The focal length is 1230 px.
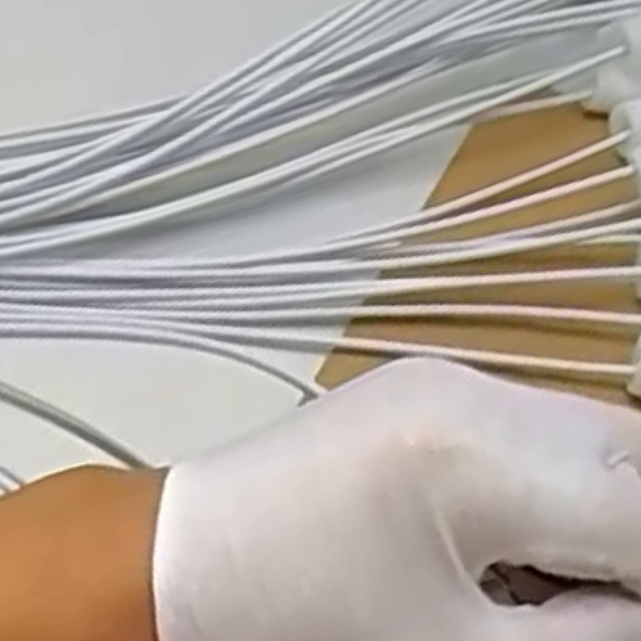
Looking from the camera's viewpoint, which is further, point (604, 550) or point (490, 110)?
point (490, 110)

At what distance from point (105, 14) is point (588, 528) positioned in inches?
20.26

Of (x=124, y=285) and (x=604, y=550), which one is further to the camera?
(x=124, y=285)

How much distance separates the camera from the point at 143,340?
0.439 metres

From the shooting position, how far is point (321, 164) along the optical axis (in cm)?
47.3

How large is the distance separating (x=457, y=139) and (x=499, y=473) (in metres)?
0.257

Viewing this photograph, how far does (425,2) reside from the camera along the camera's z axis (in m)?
0.474

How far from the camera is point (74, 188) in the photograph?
1.497ft

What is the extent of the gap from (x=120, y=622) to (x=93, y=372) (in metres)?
0.171

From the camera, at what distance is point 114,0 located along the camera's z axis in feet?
2.253

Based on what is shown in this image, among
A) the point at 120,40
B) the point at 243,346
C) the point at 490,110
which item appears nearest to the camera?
the point at 243,346

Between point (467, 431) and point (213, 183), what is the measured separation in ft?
0.764

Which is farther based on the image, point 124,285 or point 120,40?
point 120,40

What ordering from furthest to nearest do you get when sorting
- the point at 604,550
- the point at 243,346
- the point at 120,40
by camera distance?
the point at 120,40 > the point at 243,346 > the point at 604,550

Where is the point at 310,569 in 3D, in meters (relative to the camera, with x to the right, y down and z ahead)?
(-0.002, 0.051, 0.255)

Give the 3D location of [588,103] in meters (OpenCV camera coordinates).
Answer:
(0.107, -0.087, 0.485)

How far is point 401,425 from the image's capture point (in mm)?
261

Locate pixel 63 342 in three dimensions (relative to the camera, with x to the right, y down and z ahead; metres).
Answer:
(-0.090, 0.008, 0.440)

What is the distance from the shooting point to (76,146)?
46.3 centimetres

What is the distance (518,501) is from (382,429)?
3.3cm

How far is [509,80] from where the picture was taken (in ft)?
1.604

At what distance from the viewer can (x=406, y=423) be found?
261mm
